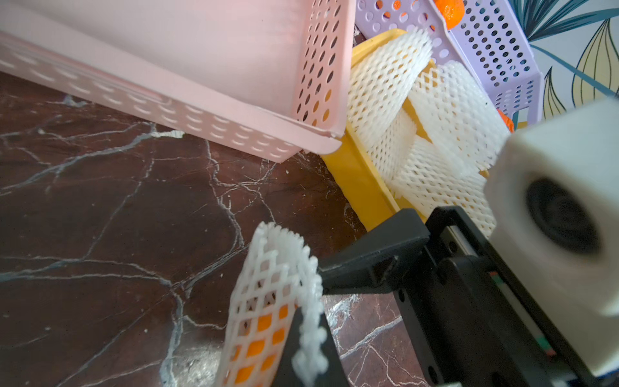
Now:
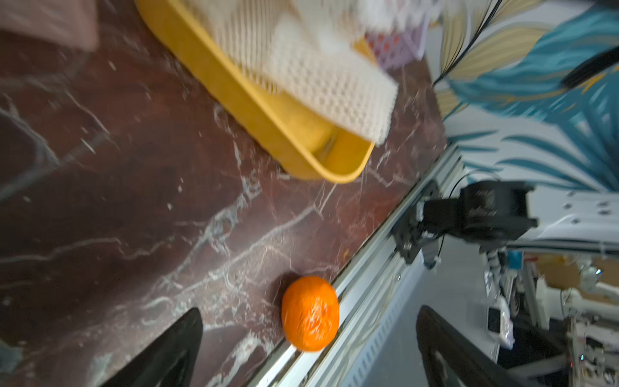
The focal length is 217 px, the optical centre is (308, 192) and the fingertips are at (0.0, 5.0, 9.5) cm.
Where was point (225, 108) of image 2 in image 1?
[351, 207]
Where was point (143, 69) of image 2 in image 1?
[304, 174]
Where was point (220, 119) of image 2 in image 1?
[347, 215]
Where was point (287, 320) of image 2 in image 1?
out of view
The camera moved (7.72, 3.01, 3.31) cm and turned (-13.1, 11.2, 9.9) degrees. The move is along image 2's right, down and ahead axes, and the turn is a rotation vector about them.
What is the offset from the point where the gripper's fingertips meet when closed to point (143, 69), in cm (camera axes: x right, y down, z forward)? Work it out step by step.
Same point in image 1: (304, 174)
Lens distortion: small
Corrected for the turn = (304, 174) rotated by (13.1, -11.2, -9.9) degrees = (252, 126)
Shift in x = 252 − 143 = 109 px
Pixels from centre = 252 − 308 = -56 px
Depth = (focal length × move right − pixels from centre × move ahead) / shift = (217 × 7.72 − (-56) × 3.31) / 109 = (1675.24 − (-185.36)) / 109 = 1860.6 / 109 = 17.1 cm
Right of the camera ≈ -13.1 cm
Down from the camera ≈ -9.1 cm
From the fingertips = (right, down, depth) − fingertips = (-13.1, -9.1, 17.1) − (0.0, 5.0, 9.5) = (-13.1, -14.1, 7.6) cm
Would the fingertips close on that exact spot? no
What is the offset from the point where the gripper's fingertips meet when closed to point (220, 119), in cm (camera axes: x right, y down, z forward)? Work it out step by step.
Same point in image 1: (347, 215)
Lens distortion: small
Corrected for the turn = (347, 215) rotated by (13.1, -11.2, -9.9) degrees = (303, 162)
Shift in x = 303 − 220 = 83 px
Pixels from centre = 303 − 308 = -5 px
Depth = (focal length × move right − pixels from centre × move ahead) / shift = (217 × 7.72 − (-5) × 3.31) / 83 = (1675.24 − (-16.55)) / 83 = 1691.79 / 83 = 20.4 cm
Right of the camera ≈ -8.3 cm
Down from the camera ≈ -6.5 cm
From the fingertips = (right, down, depth) − fingertips = (-8.3, -6.5, 20.4) − (0.0, 5.0, 9.5) = (-8.3, -11.5, 10.9) cm
Would the fingertips close on that exact spot? no
